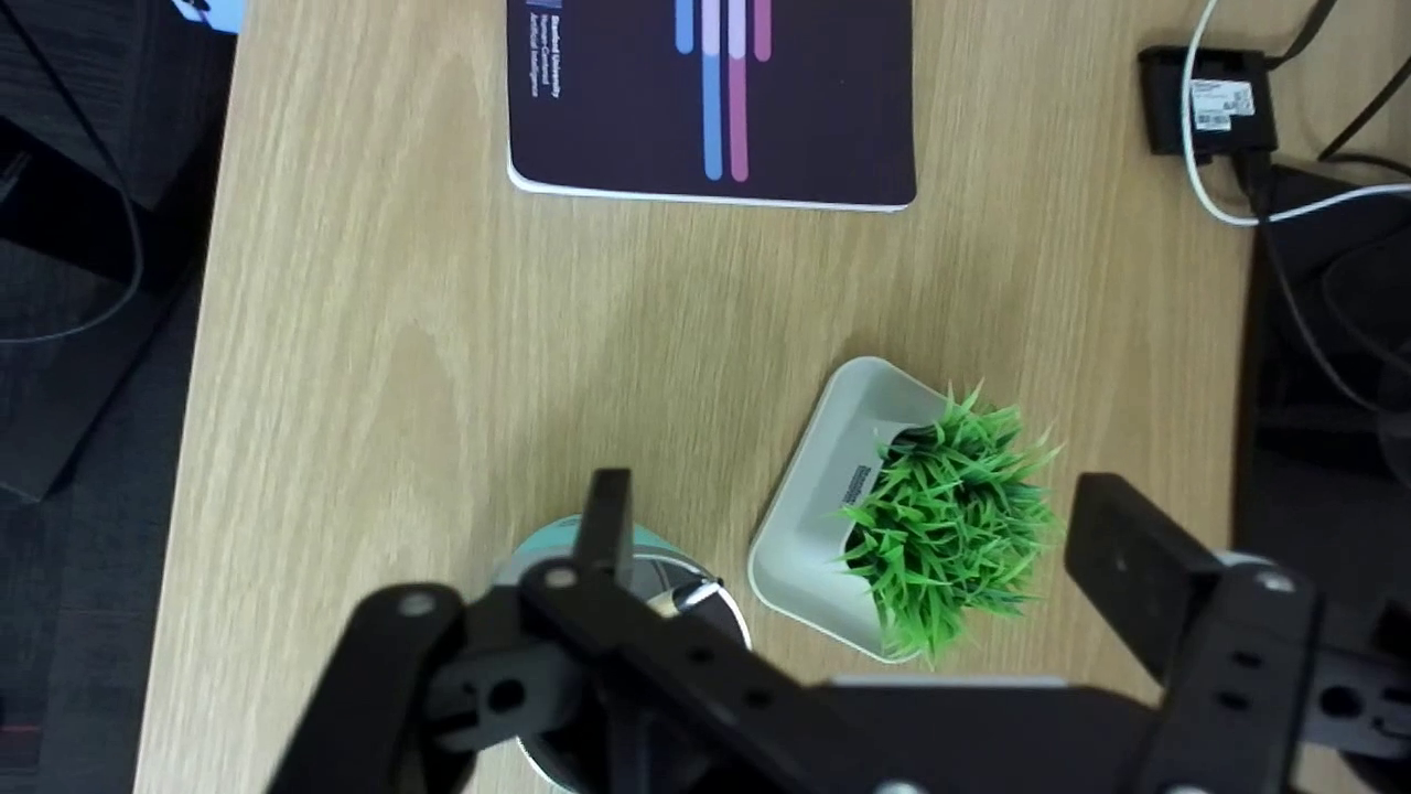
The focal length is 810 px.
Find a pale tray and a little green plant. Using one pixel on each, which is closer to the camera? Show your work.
Pale tray: at (793, 557), depth ≈ 41.0 cm
Little green plant: at (958, 530), depth ≈ 34.2 cm
Comparison: 34.2 < 41.0
Answer: little green plant
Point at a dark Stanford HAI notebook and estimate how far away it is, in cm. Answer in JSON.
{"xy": [717, 121], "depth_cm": 38.8}
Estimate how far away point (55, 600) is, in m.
0.984
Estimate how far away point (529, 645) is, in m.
0.111
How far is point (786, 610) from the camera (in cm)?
40.2
